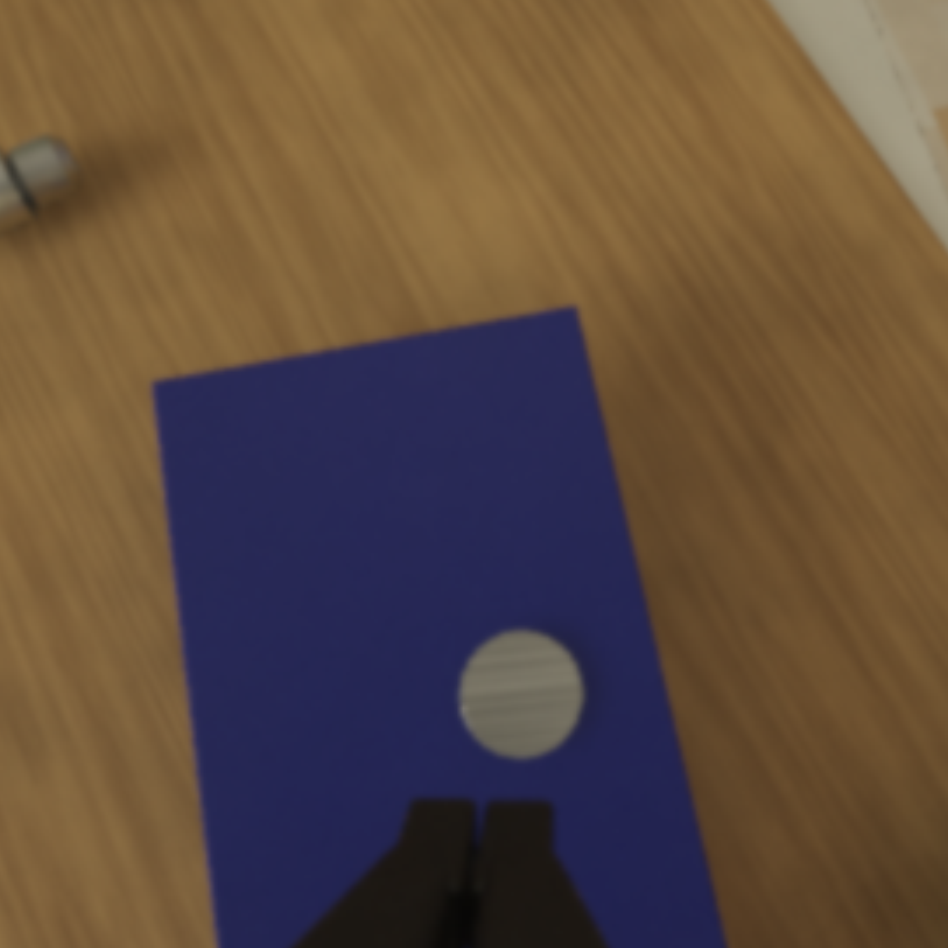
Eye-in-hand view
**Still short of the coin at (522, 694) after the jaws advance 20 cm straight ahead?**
No

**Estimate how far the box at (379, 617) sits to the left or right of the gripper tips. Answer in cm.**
I'd say 2.7 cm to the left.

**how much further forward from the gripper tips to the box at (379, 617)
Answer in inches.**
I'd say 3.5 in.

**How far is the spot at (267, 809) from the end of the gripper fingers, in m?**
Looks like 0.092 m.

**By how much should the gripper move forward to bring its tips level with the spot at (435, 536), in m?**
Roughly 0.095 m.

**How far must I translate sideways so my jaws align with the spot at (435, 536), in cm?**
Approximately 1.7 cm to the left.

